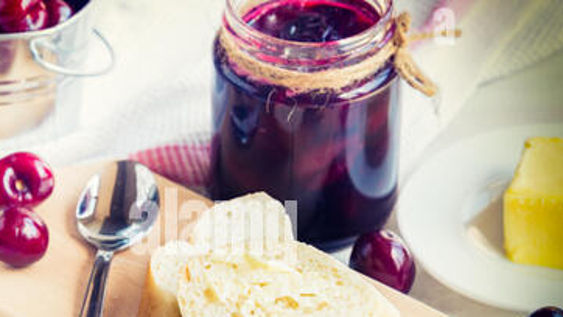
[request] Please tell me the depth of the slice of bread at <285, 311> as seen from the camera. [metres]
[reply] 0.484
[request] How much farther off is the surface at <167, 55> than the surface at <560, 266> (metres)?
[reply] 0.143
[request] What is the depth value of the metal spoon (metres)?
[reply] 0.544
